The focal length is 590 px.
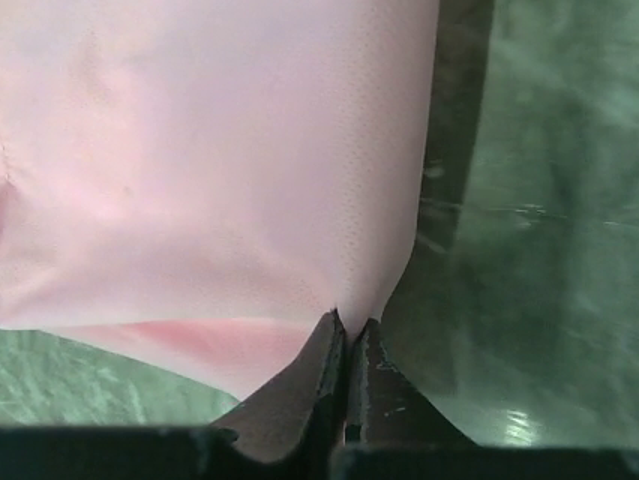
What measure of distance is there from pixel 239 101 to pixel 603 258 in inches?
4.41

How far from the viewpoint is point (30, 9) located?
0.707ft

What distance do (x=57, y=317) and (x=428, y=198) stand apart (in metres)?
0.146

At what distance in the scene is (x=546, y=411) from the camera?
0.497 feet

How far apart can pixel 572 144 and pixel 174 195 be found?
0.401ft

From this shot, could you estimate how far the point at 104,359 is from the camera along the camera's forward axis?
0.238m

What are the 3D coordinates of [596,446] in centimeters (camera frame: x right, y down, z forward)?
(7.2, 5.4, 14.5)

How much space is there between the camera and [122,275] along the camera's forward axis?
0.684 feet

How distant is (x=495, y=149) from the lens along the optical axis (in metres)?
0.151

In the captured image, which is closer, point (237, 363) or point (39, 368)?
point (237, 363)

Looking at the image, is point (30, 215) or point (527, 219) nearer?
point (527, 219)

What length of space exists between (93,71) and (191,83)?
41 mm

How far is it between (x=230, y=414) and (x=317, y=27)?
112 millimetres

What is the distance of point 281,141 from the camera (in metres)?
0.173

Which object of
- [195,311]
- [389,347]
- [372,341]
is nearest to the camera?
[372,341]

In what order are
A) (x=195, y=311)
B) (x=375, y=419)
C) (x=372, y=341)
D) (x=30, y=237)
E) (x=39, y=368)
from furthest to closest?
1. (x=39, y=368)
2. (x=30, y=237)
3. (x=195, y=311)
4. (x=372, y=341)
5. (x=375, y=419)

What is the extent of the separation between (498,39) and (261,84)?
6.8cm

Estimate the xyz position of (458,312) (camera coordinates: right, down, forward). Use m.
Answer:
(0.039, 0.020, 0.161)

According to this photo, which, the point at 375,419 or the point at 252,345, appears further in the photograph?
the point at 252,345

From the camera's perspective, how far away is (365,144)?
0.155m

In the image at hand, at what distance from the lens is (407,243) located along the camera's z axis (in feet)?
0.532

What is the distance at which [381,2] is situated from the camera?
0.495ft

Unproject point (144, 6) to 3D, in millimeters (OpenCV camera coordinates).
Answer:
(-54, -73, 193)
